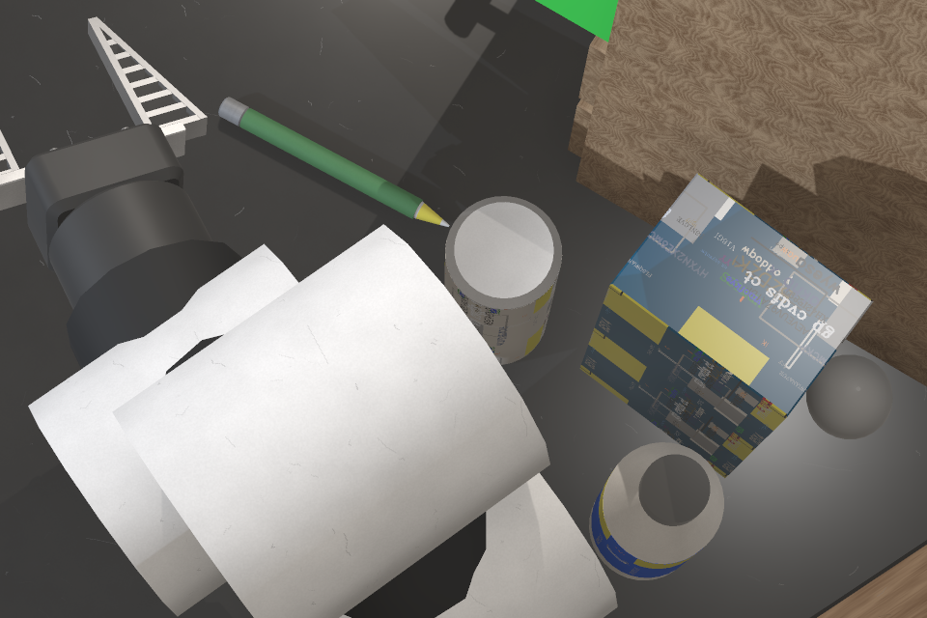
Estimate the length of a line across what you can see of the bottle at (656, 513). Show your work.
Physical size ≈ 5.2 cm
Edge pixels: (613, 470), (696, 553)
Size in the image = √((696 - 613)² + (553 - 470)²) = 117 px
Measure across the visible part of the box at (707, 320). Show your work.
Physical size ≈ 9.2 cm
Edge pixels: (628, 261), (804, 393)
Size in the image = √((804 - 628)² + (393 - 261)²) = 220 px
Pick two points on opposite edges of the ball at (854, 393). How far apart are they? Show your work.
Physical size ≈ 4.2 cm
Edge pixels: (826, 432), (876, 365)
Size in the image = √((876 - 826)² + (432 - 365)²) = 84 px
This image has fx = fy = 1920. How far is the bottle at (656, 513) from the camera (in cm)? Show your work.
Distance = focal length × physical size / size in the image = 1920 × 5.2 / 117 = 85.3 cm
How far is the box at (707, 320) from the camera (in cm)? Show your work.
Distance = focal length × physical size / size in the image = 1920 × 9.2 / 220 = 80.3 cm
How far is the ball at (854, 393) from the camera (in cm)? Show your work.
Distance = focal length × physical size / size in the image = 1920 × 4.2 / 84 = 96.0 cm
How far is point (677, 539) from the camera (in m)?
0.858
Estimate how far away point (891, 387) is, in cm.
99.0
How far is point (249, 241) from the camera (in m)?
1.004
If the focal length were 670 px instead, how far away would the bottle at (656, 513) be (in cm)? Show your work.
Distance = focal length × physical size / size in the image = 670 × 5.2 / 117 = 29.8 cm
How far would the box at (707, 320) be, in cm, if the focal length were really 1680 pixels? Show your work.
Distance = focal length × physical size / size in the image = 1680 × 9.2 / 220 = 70.3 cm
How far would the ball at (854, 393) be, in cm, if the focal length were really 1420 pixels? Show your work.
Distance = focal length × physical size / size in the image = 1420 × 4.2 / 84 = 71.0 cm
